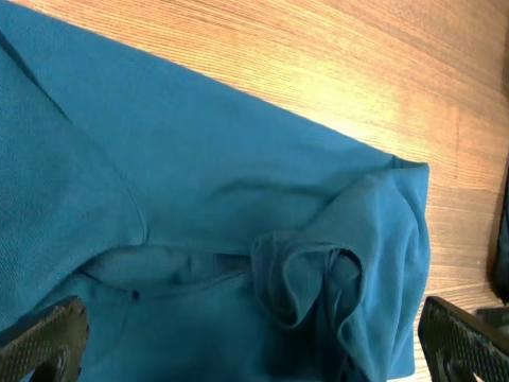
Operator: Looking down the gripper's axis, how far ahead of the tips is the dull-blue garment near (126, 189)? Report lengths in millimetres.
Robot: 110 mm.
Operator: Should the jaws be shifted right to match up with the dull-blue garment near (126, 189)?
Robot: No.
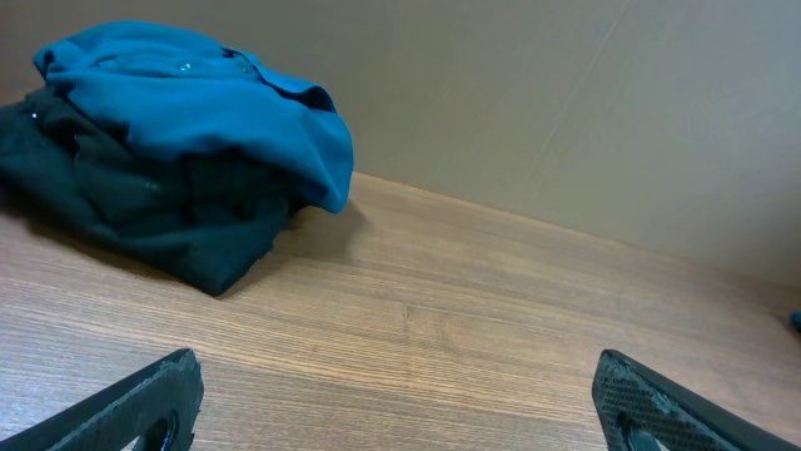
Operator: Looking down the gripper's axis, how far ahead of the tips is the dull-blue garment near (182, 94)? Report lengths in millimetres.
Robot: 262 mm.
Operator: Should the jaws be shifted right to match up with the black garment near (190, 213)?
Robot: No.
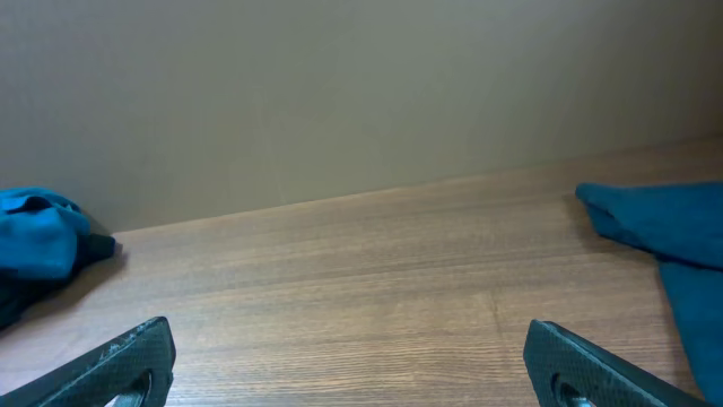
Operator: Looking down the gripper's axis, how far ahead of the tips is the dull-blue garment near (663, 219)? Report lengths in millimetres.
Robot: 232 mm.
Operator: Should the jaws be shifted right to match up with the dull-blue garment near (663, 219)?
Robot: Yes.
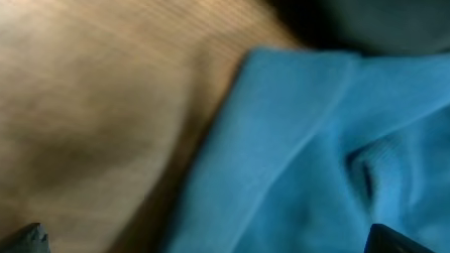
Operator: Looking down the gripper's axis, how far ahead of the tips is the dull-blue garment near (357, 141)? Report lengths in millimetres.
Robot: 47 mm.
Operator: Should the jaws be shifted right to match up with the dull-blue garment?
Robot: Yes.
